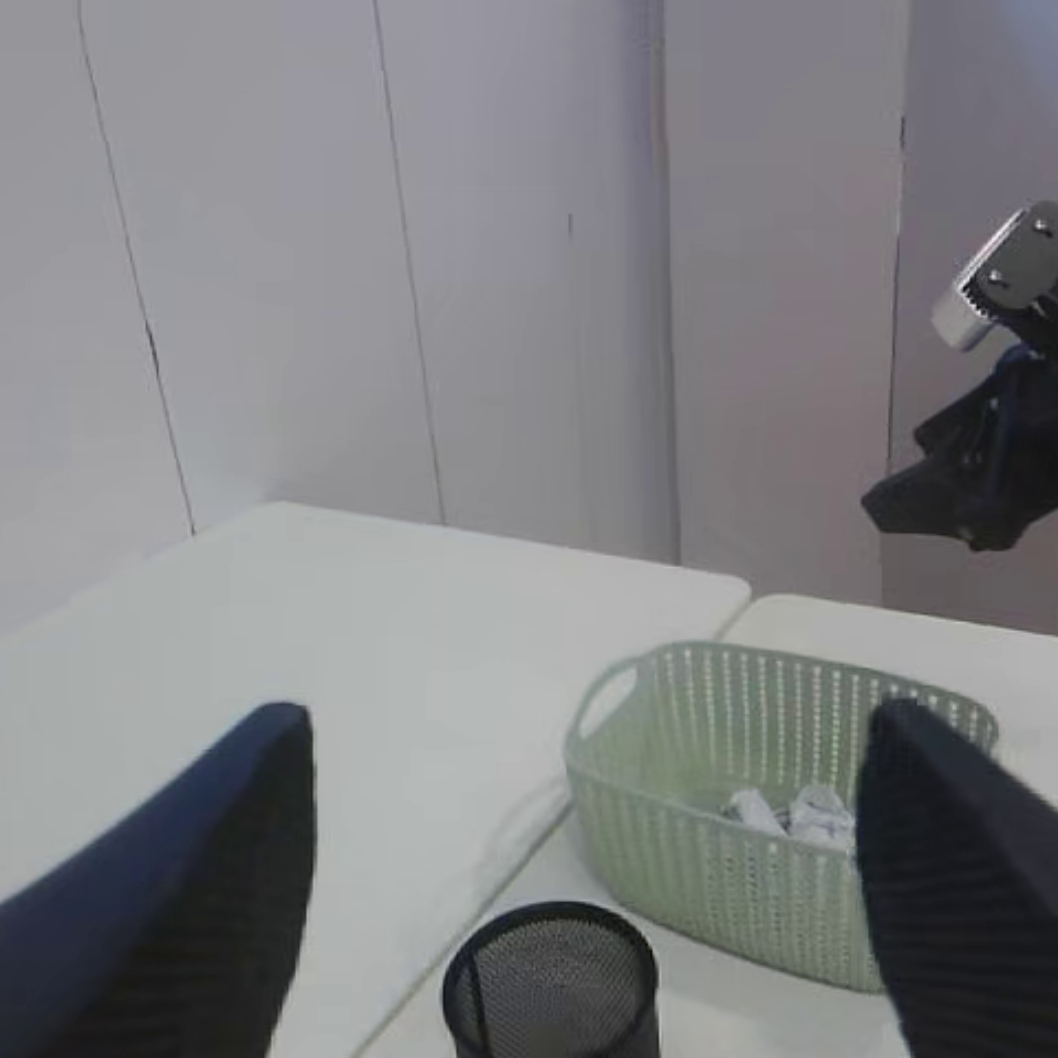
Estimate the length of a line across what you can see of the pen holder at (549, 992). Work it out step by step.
True span ≈ 8.4 cm
Edge pixels: (444, 978), (657, 978)
Apparent span = 657 - 444 = 213 px
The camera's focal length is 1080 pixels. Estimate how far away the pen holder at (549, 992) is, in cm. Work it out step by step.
Distance from the camera = focal length * true span / apparent span = 1080 * 8.4 / 213 = 42.6 cm
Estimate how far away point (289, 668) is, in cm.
87.7
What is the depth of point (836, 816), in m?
0.59
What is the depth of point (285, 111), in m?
1.18
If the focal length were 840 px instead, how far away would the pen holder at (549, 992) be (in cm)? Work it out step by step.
Distance from the camera = focal length * true span / apparent span = 840 * 8.4 / 213 = 33.1 cm
